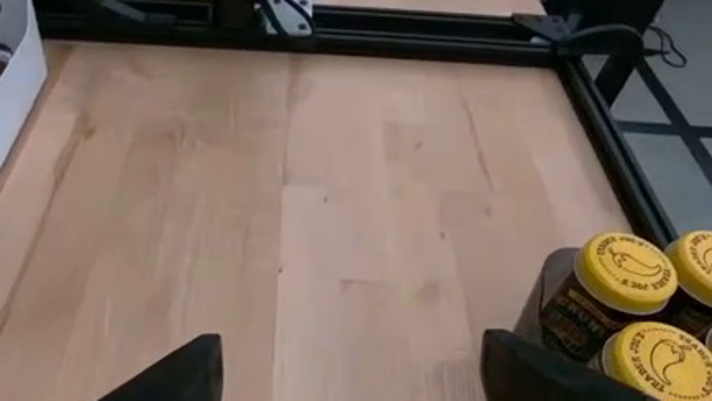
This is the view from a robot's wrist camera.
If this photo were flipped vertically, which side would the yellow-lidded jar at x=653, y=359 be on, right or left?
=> Right.
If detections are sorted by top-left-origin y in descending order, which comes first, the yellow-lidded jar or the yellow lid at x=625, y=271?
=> The yellow-lidded jar.
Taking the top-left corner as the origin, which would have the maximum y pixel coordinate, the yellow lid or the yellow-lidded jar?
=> The yellow-lidded jar.
